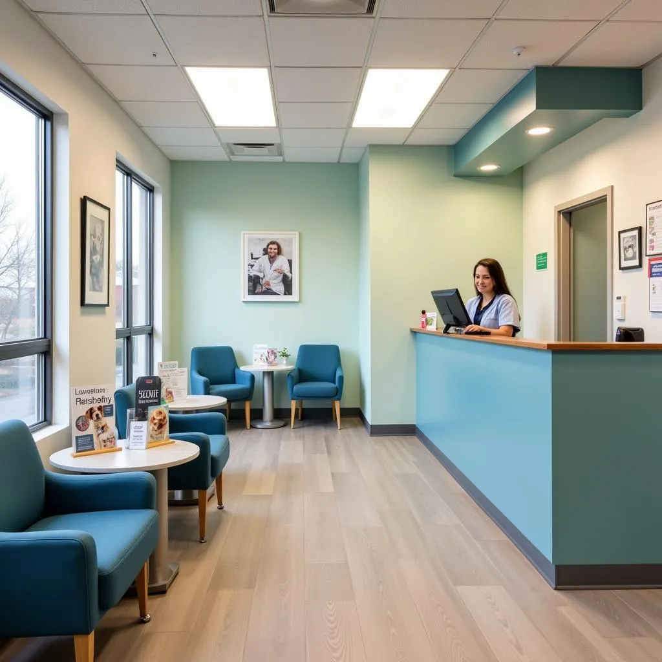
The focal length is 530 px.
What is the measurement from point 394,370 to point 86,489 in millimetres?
3373

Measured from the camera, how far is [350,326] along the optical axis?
5883 millimetres

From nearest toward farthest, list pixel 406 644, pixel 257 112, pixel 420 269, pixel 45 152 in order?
pixel 406 644 → pixel 45 152 → pixel 257 112 → pixel 420 269

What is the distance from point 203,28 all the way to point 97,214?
137 centimetres

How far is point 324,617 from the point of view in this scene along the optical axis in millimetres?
2053

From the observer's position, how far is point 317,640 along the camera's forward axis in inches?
74.7

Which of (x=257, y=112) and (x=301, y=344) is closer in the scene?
(x=257, y=112)

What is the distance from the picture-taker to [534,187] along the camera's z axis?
4.86 meters

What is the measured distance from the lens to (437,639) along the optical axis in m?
1.90

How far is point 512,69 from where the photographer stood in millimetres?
3424

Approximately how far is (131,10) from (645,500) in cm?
340

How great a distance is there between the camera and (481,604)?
214 cm

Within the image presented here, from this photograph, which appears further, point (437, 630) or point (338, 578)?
point (338, 578)

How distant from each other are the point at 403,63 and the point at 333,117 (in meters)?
1.04

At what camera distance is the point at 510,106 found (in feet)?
12.3

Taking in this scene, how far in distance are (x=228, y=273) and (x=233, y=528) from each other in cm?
338

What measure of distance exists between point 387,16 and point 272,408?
3.81 metres

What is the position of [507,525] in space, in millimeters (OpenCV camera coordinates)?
(932, 1032, 2799)

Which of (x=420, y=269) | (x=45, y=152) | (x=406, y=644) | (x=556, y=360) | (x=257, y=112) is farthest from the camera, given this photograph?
(x=420, y=269)

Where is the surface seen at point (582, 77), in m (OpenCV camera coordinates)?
(1.63, -1.64, 3.43)

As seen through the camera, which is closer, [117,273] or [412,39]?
[412,39]

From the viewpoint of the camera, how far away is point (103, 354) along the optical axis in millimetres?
3664

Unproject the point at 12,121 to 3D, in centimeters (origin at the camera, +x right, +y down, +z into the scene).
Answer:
(-164, -107, 272)
